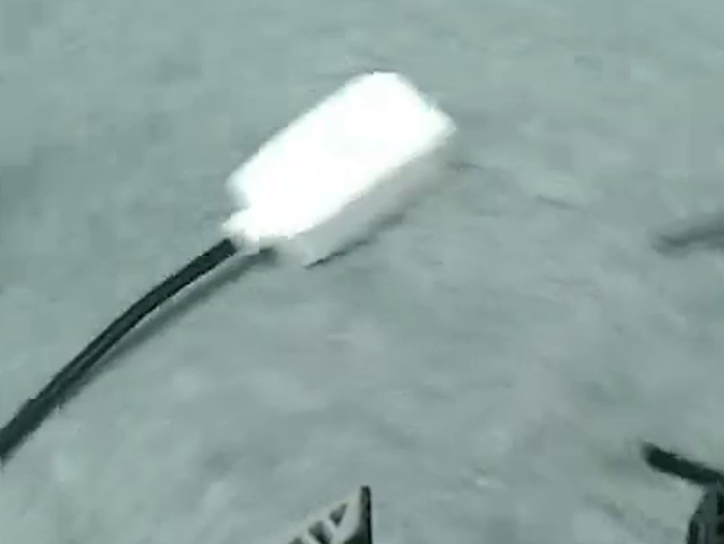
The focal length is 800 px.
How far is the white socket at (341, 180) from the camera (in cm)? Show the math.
Actual span ~ 3.4 cm
Edge pixels: (297, 119), (375, 226)
Span in the image = sqrt((375 - 297)**2 + (226 - 119)**2) = 132 px
Distance from the camera = focal length * actual span / span in the image = 800 * 3.4 / 132 = 20.6 cm
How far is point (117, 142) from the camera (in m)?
0.235
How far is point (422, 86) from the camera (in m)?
0.248
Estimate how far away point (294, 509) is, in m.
0.181
